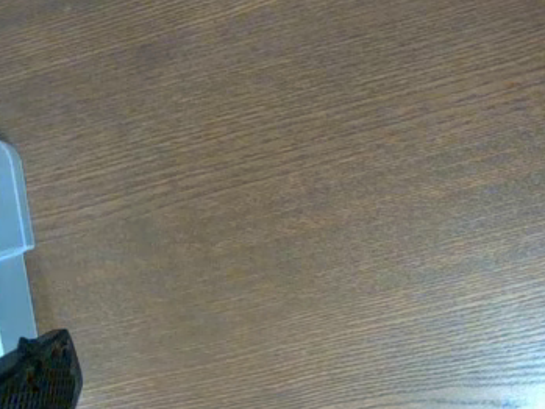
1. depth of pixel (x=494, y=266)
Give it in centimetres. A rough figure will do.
29 cm
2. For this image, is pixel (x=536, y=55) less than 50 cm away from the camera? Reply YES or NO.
YES
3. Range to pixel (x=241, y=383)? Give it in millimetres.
321 mm
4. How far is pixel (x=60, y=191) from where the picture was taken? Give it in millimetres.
338 mm
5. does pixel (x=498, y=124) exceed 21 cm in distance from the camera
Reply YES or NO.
YES
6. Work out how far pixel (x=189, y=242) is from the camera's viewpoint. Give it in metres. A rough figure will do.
0.32 m
